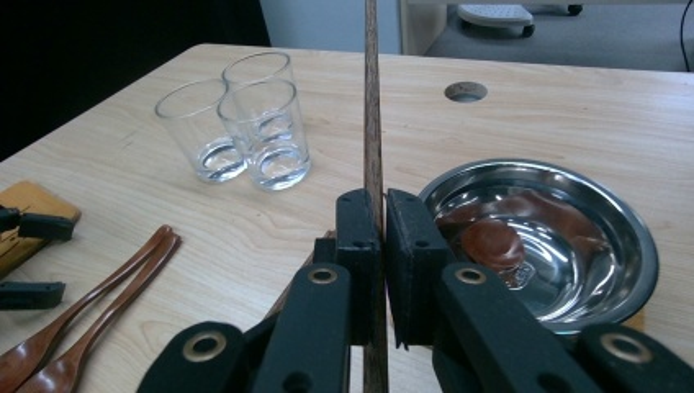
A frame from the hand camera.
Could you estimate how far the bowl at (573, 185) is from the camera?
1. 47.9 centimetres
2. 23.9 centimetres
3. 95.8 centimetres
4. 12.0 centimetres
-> 2
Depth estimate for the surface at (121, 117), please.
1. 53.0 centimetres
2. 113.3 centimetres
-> 1
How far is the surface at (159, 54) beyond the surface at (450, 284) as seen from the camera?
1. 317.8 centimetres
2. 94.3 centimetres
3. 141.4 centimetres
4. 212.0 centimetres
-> 3
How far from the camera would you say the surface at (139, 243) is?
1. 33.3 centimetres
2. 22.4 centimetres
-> 1
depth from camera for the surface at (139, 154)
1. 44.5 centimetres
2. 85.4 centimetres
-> 1
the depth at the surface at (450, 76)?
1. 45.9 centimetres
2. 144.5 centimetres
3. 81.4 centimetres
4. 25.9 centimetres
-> 1
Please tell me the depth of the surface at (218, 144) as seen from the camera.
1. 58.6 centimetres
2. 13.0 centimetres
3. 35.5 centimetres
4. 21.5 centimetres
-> 3
